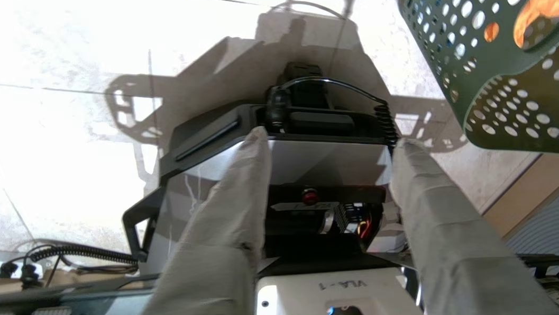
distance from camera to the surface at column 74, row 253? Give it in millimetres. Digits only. 948
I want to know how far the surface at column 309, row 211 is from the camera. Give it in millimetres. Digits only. 547
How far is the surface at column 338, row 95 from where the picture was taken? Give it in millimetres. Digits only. 717
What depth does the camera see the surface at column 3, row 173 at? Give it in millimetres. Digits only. 788
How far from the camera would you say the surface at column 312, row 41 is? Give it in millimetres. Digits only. 658
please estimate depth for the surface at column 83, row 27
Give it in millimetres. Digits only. 616
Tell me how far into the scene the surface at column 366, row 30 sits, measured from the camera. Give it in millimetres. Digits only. 648
